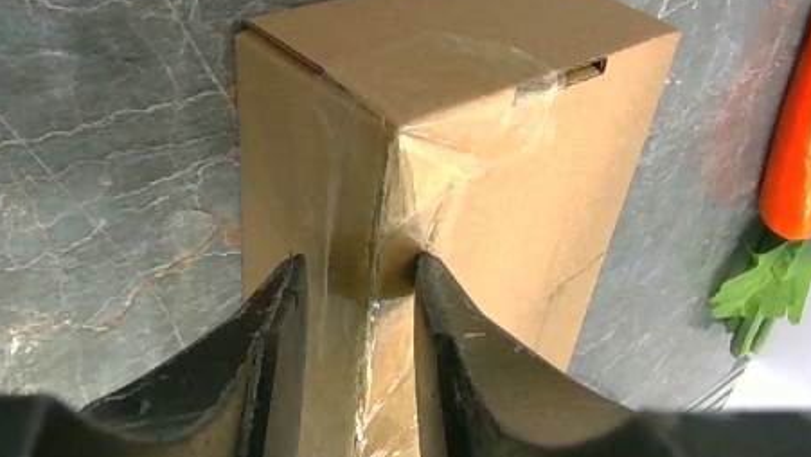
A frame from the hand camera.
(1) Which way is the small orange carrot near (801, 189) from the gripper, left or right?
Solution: right
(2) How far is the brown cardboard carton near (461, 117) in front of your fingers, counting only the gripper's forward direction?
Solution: about 1.1 centimeters
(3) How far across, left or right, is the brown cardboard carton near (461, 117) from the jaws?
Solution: right: 2.0 centimeters
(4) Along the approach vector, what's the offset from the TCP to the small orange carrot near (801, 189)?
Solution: about 18.8 centimeters
